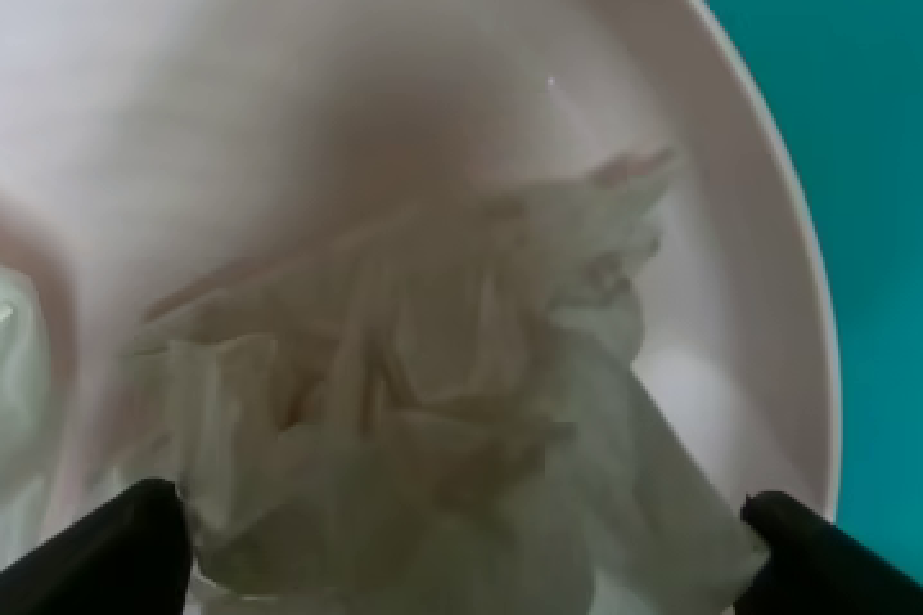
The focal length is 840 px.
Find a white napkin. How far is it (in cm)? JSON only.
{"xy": [466, 523], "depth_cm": 9.0}
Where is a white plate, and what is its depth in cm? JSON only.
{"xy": [158, 6], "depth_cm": 10.3}
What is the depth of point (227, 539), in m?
0.095
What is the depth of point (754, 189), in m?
0.103
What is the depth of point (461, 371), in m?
0.102
